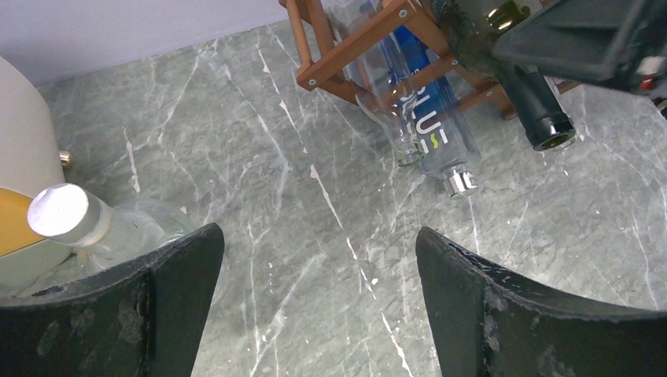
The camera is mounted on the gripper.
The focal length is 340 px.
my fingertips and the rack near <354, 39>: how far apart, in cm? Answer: Distance from the claw tips to the rack near <354, 39> is estimated at 21.4 centimeters.
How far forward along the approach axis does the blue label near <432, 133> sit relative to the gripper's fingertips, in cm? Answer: Only counting the approach direction, the blue label near <432, 133> is forward of the fingertip plane by 22.2 centimeters.
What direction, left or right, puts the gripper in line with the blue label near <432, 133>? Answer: For alignment with the blue label near <432, 133>, the direction of travel is right.
